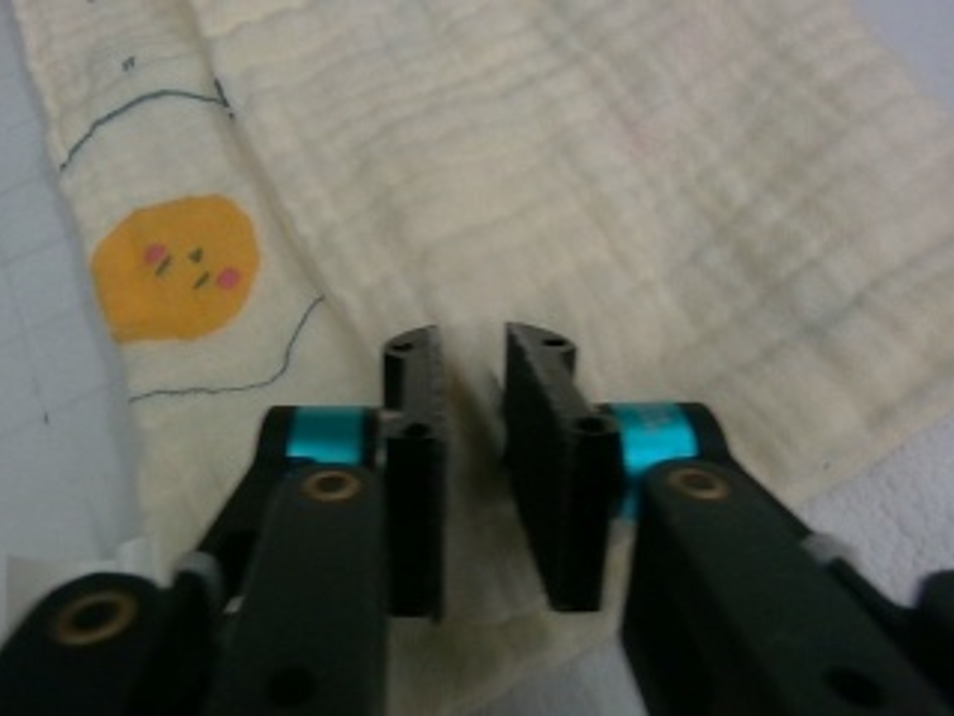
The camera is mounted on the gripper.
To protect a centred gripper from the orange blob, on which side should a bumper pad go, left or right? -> left
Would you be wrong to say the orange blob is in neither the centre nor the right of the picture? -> no
